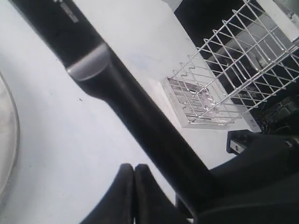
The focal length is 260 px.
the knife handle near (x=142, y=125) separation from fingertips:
3 centimeters
